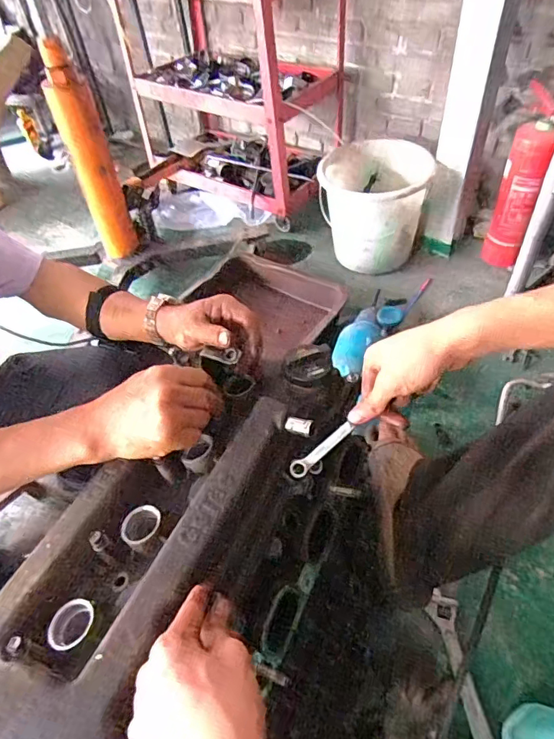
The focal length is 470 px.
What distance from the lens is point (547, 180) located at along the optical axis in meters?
1.03

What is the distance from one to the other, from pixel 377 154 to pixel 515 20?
490 mm

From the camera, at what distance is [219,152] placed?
1926 mm

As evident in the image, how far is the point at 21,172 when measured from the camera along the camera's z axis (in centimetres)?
234.4

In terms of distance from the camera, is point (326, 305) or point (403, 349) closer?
point (403, 349)

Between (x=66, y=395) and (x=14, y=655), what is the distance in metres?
0.58

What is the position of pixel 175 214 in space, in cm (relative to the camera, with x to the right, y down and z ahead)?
(-40.9, -62.5, 190.4)

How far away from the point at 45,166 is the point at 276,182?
1.39 meters

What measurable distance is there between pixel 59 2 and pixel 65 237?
943 mm

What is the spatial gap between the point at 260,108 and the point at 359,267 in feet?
1.91

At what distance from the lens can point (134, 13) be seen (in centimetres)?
159.6

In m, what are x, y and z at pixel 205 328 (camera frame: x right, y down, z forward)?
(-0.073, -0.042, 0.485)

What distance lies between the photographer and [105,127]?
2.37 m

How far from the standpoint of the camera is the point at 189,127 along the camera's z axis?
224.2cm

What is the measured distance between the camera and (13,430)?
434mm

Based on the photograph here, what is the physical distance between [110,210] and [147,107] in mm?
1111

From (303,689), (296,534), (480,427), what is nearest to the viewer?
(296,534)

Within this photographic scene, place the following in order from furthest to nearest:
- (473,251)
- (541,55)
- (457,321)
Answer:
(473,251) → (541,55) → (457,321)

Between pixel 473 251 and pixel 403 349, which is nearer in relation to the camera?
pixel 403 349

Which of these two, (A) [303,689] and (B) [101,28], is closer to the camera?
(A) [303,689]

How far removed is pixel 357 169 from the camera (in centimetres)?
154.4

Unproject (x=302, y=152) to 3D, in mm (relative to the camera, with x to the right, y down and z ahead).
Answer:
(99, -857, 1864)

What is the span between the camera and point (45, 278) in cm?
63.8
